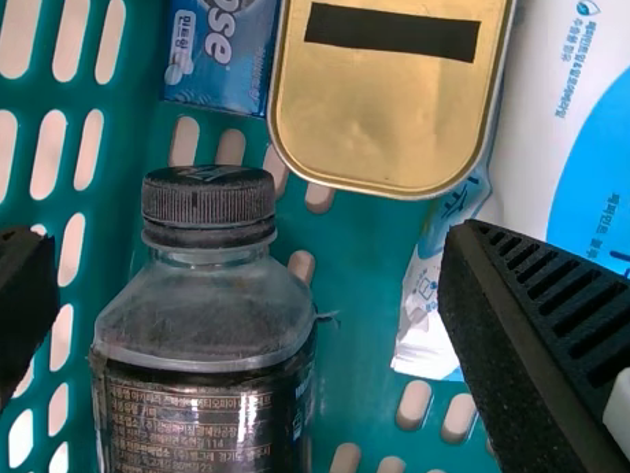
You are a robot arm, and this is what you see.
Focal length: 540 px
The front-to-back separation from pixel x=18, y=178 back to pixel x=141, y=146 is five centimetres.
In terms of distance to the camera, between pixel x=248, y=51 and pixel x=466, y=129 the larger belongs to pixel x=248, y=51.
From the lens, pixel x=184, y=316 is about fifteen centimetres away.
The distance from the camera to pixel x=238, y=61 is sixteen centimetres.
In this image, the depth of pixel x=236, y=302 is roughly fifteen centimetres.
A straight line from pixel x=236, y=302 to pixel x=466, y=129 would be eight centimetres long.
